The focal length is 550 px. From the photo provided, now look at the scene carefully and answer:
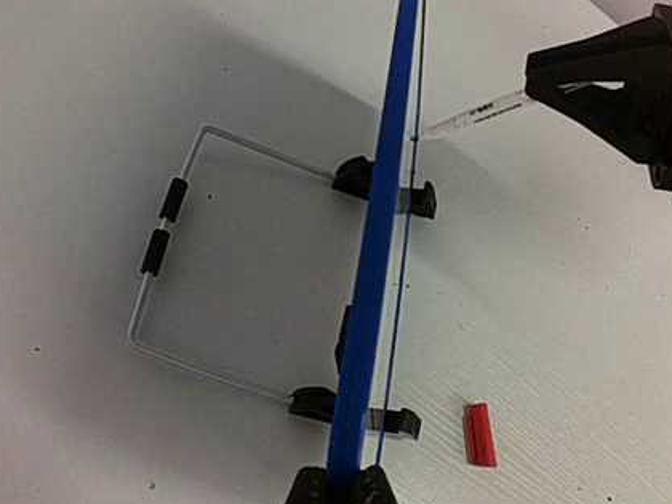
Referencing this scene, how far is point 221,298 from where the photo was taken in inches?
12.43

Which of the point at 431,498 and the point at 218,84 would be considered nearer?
the point at 431,498

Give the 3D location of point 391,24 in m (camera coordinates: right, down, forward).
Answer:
(0.051, -0.211, 0.475)

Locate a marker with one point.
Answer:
[480, 117]

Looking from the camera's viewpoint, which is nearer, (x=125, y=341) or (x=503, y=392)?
(x=125, y=341)

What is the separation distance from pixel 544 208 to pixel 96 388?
0.359 m

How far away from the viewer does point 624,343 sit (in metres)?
0.396

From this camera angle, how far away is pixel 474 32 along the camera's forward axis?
0.510 m

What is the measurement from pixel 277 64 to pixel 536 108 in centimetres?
25.3

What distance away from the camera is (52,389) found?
262 mm

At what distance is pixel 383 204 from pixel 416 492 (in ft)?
0.805

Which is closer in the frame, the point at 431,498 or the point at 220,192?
the point at 431,498

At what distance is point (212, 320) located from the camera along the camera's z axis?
30.9 cm

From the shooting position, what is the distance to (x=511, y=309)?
1.233ft

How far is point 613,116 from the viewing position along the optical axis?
0.259 metres

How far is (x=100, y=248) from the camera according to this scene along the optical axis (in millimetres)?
305

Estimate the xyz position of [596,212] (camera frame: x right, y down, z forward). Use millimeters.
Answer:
(233, -33, 450)

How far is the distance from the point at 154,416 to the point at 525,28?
0.535 meters
